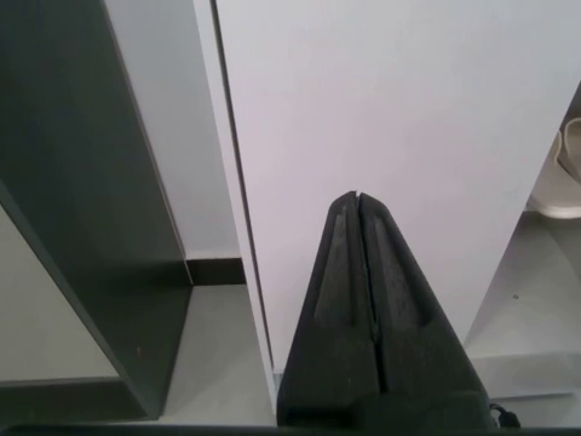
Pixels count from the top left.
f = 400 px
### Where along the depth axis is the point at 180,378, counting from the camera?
roughly 61.9 cm

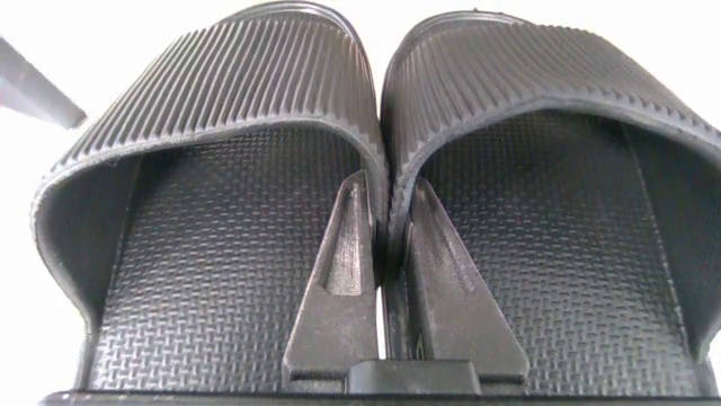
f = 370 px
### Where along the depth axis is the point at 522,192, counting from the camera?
roughly 15.6 cm

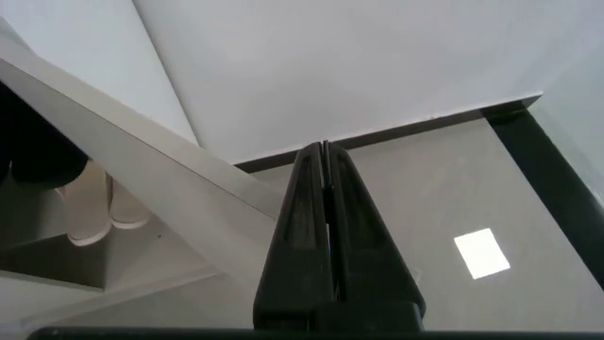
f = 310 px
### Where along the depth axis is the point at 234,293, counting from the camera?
roughly 77.8 cm

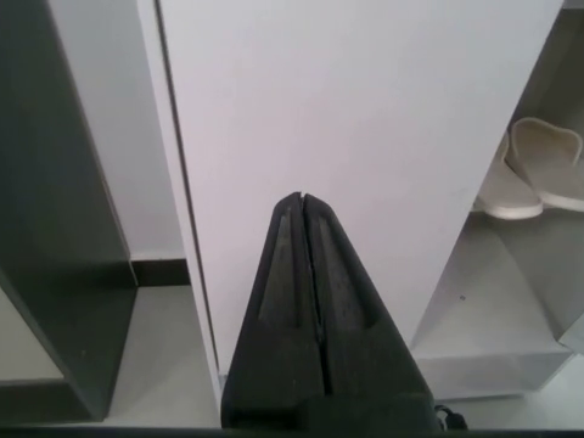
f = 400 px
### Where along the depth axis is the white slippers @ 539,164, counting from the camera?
roughly 46.7 cm

